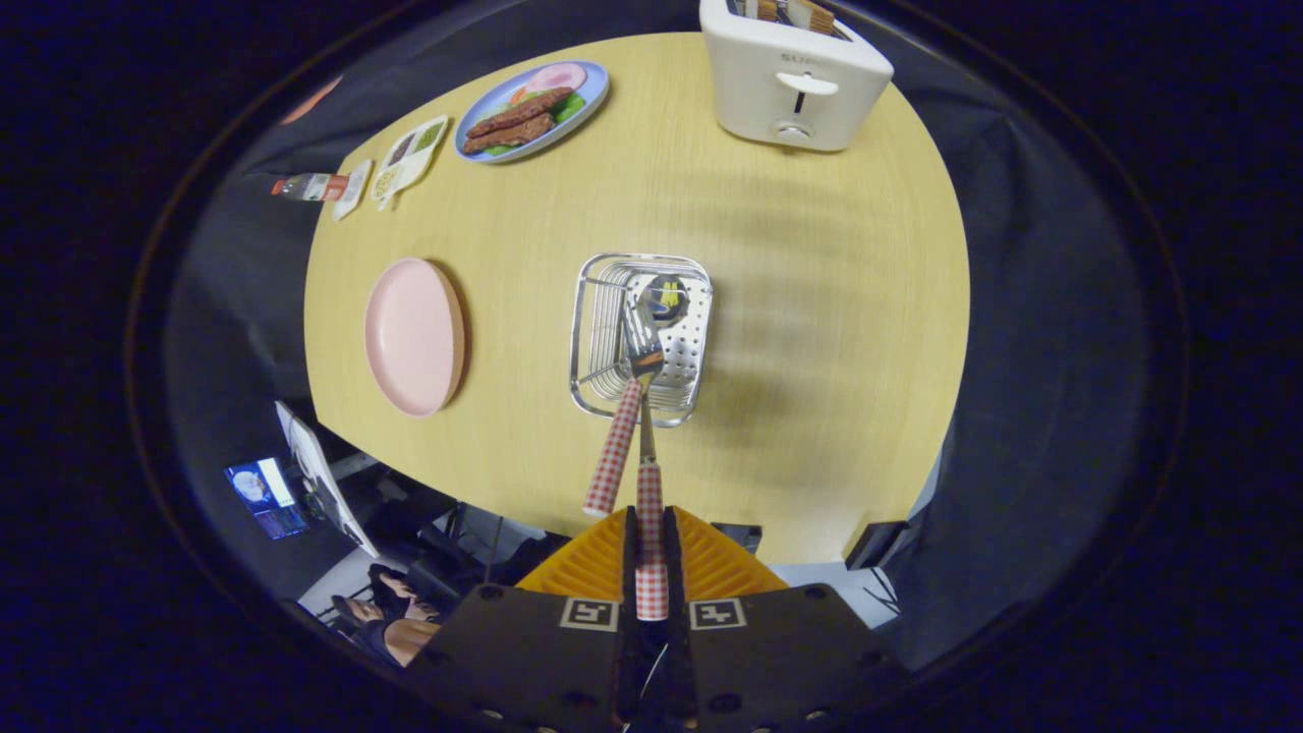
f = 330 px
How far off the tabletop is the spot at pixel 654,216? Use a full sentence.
Relative to the tabletop, the height of the spot at pixel 654,216 is 0.000 m.

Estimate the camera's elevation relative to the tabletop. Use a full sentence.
The lens's height over the tabletop is 0.273 m.

